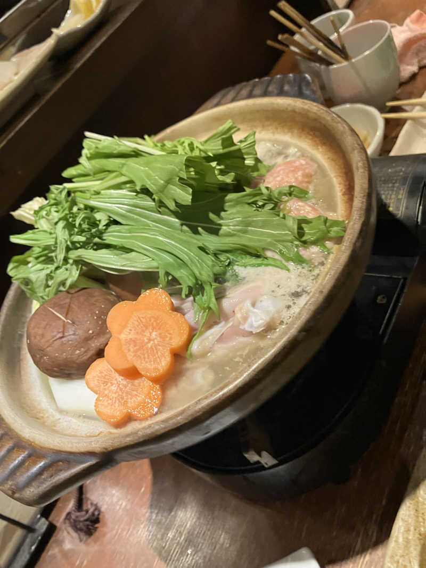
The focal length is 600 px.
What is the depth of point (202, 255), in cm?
35.3
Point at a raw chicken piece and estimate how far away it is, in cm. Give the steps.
Location: (240, 318)
Edges: (193, 351), (274, 297)
Apparent size = sqrt((274 - 193)^2 + (351 - 297)^2) = 97 px
True size: about 5.4 cm
Distance from the camera = focal length * true size / apparent size = 600 * 5.4 / 97 = 33.4 cm
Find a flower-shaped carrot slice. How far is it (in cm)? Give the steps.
Location: (146, 336)
Edges: (129, 378), (164, 291)
Apparent size = sqrt((164 - 129)^2 + (378 - 291)^2) = 94 px
True size: about 5.2 cm
Distance from the camera = focal length * true size / apparent size = 600 * 5.2 / 94 = 33.2 cm
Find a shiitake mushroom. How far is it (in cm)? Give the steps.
Location: (70, 331)
Edges: (40, 370), (103, 290)
Apparent size = sqrt((103 - 40)^2 + (370 - 290)^2) = 102 px
True size: about 6.1 cm
Distance from the camera = focal length * true size / apparent size = 600 * 6.1 / 102 = 35.9 cm
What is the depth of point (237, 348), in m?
0.328
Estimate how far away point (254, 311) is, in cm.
32.5
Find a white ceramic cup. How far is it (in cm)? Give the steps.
Location: (365, 66)
Edges: (351, 101), (383, 19)
Apparent size = sqrt((383 - 351)^2 + (101 - 19)^2) = 88 px
True size: about 7.4 cm
Distance from the camera = focal length * true size / apparent size = 600 * 7.4 / 88 = 50.5 cm
